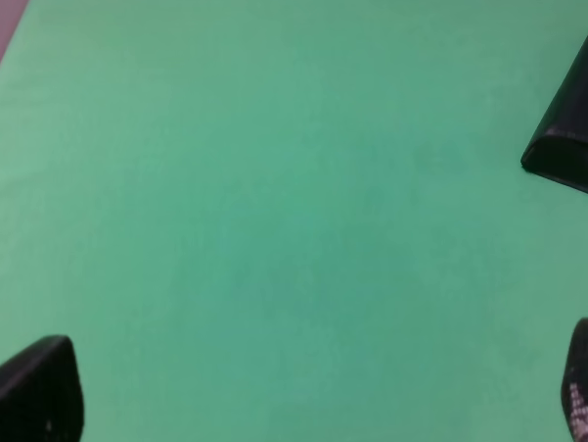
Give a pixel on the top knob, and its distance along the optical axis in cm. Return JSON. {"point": null, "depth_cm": null}
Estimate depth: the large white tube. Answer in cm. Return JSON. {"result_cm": null}
